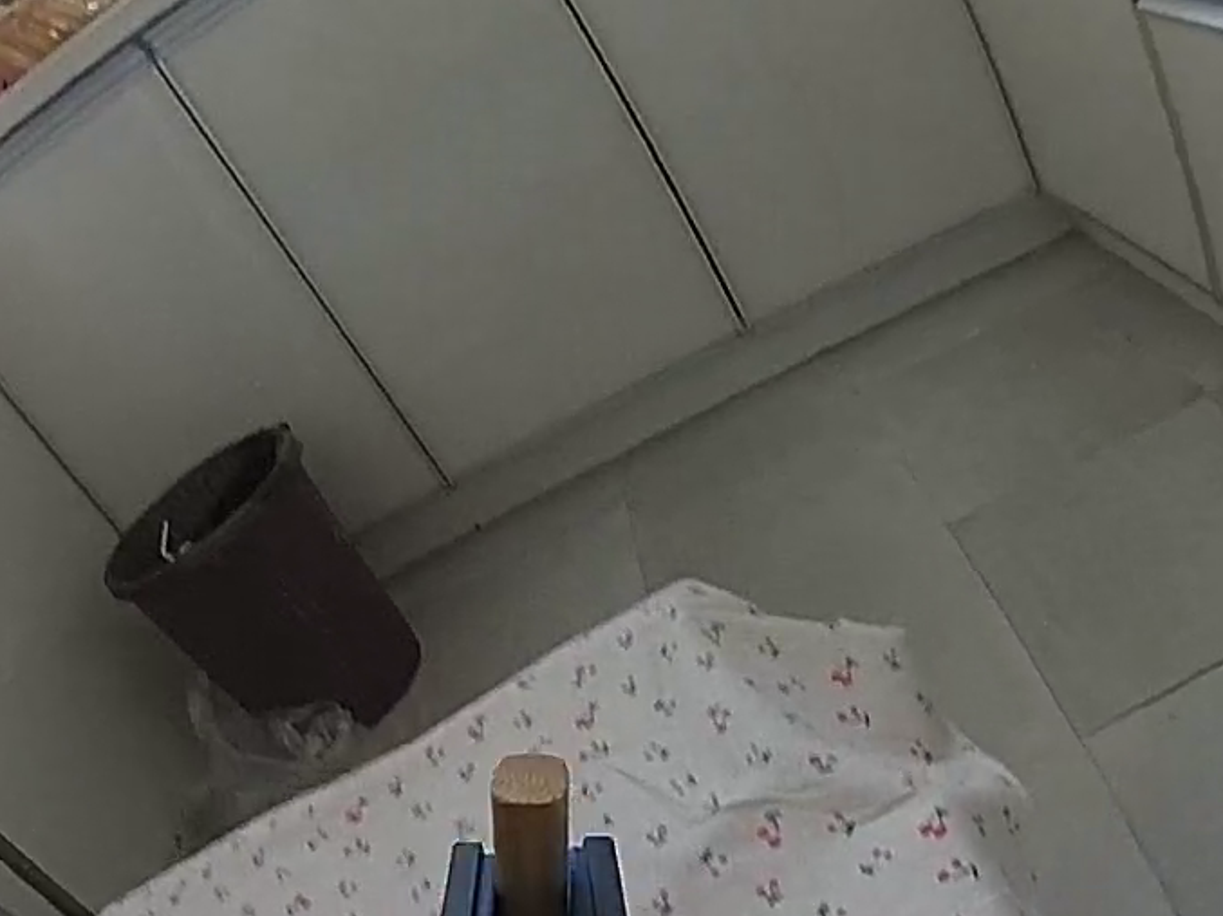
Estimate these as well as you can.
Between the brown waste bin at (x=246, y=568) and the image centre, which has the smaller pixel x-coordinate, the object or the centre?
the object
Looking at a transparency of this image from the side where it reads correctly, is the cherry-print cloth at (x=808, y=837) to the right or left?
right
